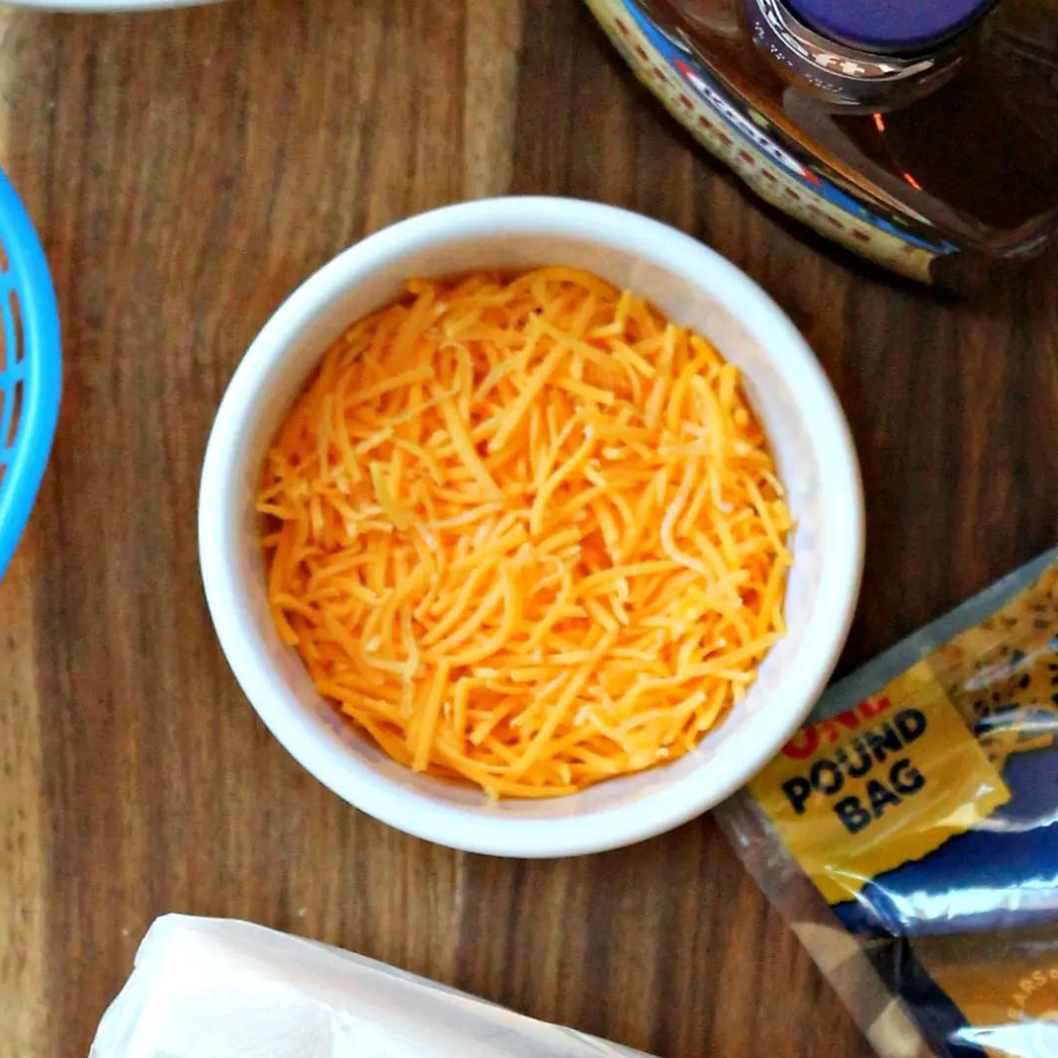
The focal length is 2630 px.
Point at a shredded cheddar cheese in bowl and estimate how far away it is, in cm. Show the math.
Location: (524, 532)
Edges: (332, 346), (722, 717)
Apparent size = √((722 − 332)² + (717 − 346)²) = 538 px
True size ≈ 8.4 cm
Depth = focal length × true size ÷ apparent size = 2630 × 8.4 ÷ 538 = 41.1 cm
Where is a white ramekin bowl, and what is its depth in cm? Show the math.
Location: (675, 297)
Edges: (206, 593), (854, 451)
Apparent size = √((854 − 206)² + (593 − 451)²) = 663 px
True size ≈ 10.0 cm
Depth = focal length × true size ÷ apparent size = 2630 × 10.0 ÷ 663 = 39.7 cm
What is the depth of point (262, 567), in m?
0.411
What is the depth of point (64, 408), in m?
0.423
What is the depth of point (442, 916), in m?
0.427
